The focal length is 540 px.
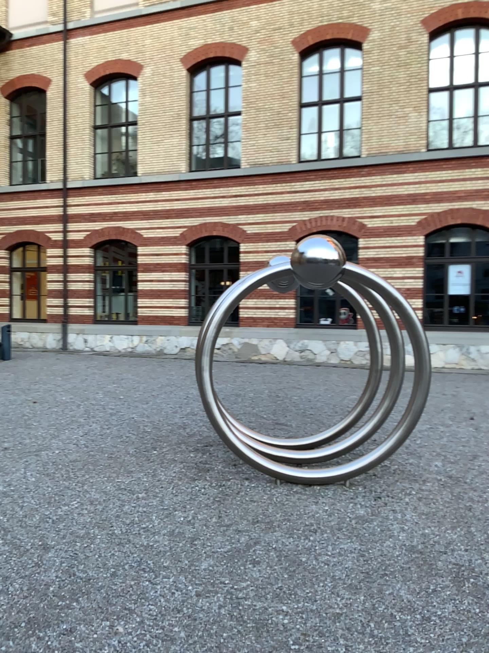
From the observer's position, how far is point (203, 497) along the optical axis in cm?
432

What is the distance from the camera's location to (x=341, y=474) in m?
4.79

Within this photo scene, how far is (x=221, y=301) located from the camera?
486cm

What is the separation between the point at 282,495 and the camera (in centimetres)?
442

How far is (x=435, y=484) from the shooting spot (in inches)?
181

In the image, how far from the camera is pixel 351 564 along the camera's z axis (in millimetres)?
3283

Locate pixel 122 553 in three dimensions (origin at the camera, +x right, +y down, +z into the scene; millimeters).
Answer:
(-755, 1457, 3355)

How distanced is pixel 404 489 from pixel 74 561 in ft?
8.84

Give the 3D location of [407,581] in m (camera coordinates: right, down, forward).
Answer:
(0.94, 1.50, 3.08)

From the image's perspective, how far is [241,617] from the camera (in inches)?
107

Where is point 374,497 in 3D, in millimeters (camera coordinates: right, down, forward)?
(1060, 1440, 4359)

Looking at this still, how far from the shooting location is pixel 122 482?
15.1 feet

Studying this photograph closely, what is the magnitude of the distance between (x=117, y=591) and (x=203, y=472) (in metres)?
2.04

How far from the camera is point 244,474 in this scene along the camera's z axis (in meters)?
4.89

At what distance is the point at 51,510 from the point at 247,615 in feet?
6.33
